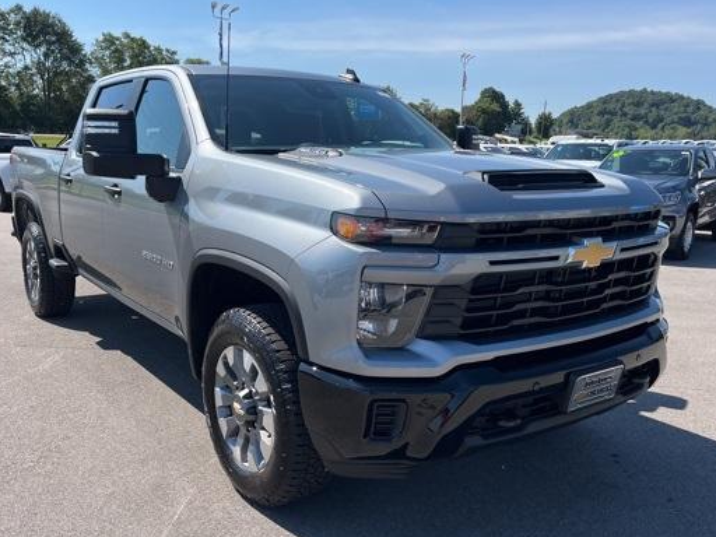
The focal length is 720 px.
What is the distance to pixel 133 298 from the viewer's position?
4547 mm

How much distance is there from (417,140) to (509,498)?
2151 mm

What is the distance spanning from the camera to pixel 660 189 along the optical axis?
10.9 m

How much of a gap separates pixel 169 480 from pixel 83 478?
1.42 feet

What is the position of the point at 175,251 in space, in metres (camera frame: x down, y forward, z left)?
(-0.09, 3.75, 0.95)

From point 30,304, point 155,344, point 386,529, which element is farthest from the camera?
point 30,304

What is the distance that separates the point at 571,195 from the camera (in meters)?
3.05

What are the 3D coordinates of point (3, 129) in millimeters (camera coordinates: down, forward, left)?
(-14940, 77153, 38060)

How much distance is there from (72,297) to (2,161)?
457 inches

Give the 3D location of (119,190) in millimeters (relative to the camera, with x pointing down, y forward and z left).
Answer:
(-473, 4384, 1453)

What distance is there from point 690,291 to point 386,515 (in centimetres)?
681

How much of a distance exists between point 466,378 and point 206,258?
1.41m

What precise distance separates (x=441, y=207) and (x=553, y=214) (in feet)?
1.66

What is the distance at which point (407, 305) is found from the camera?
8.62 ft

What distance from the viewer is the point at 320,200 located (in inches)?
110

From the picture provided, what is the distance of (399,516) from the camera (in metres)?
3.29

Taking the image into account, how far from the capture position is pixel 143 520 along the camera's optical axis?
3.18 m

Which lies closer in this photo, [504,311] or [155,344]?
[504,311]

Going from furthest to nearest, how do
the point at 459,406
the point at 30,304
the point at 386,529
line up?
1. the point at 30,304
2. the point at 386,529
3. the point at 459,406

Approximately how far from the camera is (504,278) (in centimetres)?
278

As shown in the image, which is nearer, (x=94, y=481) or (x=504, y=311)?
(x=504, y=311)

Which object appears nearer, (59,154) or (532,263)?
(532,263)

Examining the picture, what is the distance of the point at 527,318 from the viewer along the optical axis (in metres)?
2.91
